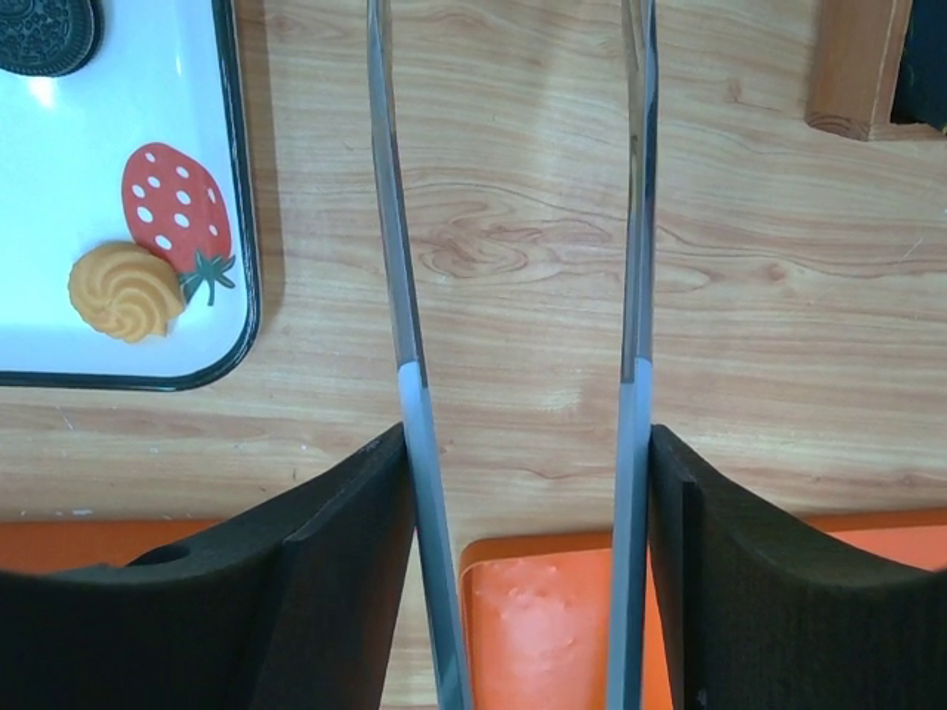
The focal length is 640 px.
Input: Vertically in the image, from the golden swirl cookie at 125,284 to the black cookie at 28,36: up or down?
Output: Up
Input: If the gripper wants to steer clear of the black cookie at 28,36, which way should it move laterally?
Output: Right
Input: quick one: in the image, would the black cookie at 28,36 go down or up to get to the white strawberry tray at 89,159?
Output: Down
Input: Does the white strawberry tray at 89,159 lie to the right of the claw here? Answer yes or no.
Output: No
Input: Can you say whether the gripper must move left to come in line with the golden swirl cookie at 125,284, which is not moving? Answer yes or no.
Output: Yes
